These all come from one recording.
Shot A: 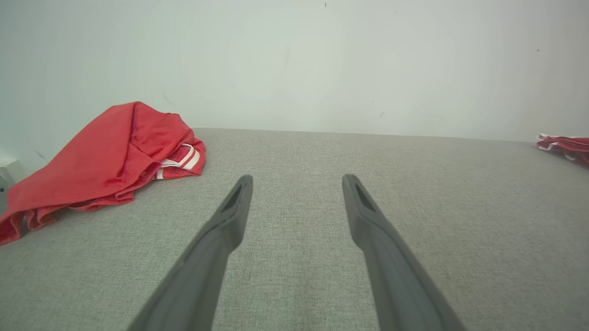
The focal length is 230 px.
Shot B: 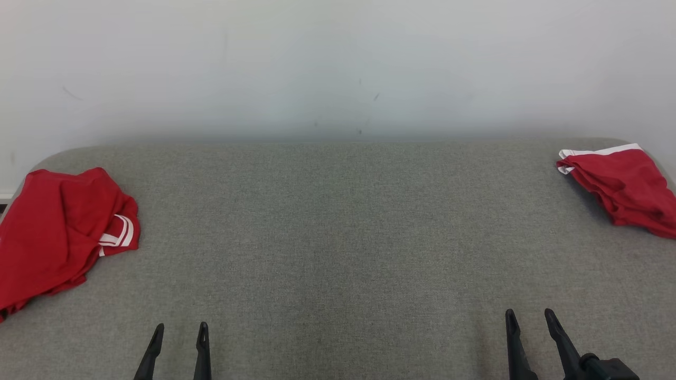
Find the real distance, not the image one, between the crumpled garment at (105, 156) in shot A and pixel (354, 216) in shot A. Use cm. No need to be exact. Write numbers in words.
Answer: thirty-three centimetres
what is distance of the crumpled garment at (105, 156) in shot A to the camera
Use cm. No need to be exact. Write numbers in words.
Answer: twenty-seven centimetres
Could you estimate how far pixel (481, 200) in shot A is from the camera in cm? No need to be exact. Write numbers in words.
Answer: twenty-eight centimetres
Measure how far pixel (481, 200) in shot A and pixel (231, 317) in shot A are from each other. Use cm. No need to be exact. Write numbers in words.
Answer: thirty-two centimetres
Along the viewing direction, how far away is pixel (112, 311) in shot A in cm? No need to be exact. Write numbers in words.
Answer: seventeen centimetres
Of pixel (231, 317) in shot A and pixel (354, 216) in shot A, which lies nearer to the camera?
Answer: pixel (354, 216) in shot A
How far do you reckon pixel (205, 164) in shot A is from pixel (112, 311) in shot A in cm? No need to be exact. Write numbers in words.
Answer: twenty centimetres
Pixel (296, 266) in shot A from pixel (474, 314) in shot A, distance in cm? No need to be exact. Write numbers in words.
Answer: fifteen centimetres
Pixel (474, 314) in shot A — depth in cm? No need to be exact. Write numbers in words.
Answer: seventeen centimetres
